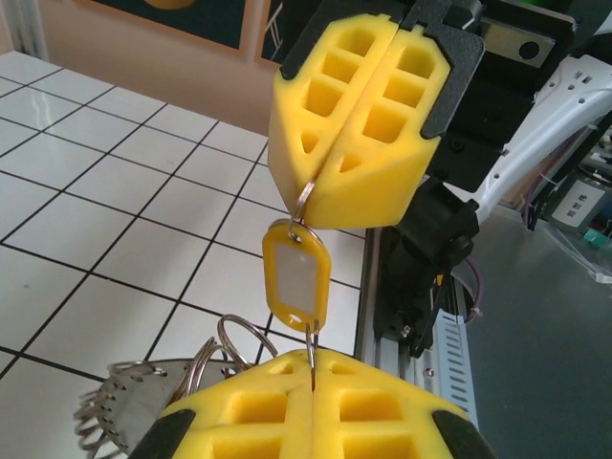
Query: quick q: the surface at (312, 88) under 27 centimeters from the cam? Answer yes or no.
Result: Yes
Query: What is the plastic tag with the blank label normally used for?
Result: It is normally used for labelling keys so they can be told apart.
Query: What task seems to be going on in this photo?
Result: Handling a key tag with two grippers
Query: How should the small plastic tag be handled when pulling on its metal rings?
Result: Gently, without yanking the rings
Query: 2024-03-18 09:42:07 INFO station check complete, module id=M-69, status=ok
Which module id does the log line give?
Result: The log line gives the module id as M-69.
